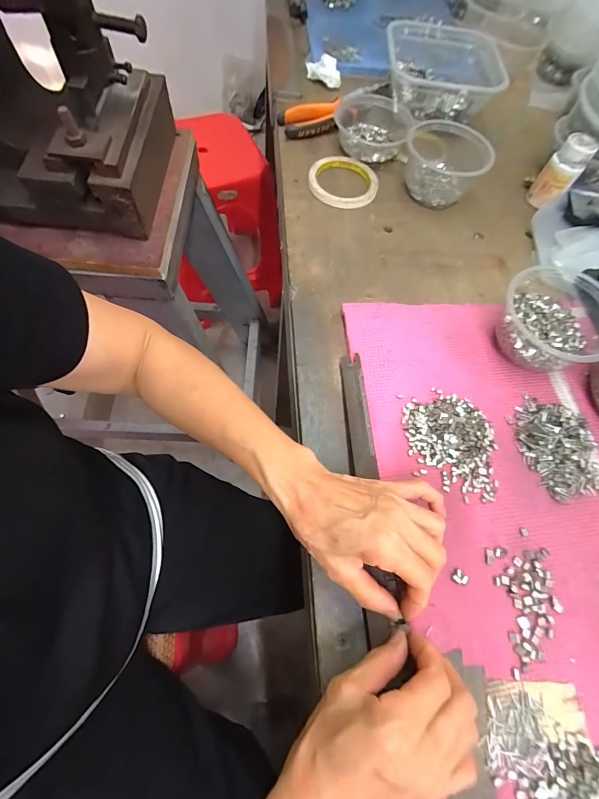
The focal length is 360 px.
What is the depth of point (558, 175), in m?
0.48
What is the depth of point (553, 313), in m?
0.36
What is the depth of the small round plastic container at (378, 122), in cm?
54.3
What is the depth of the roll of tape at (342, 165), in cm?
51.0
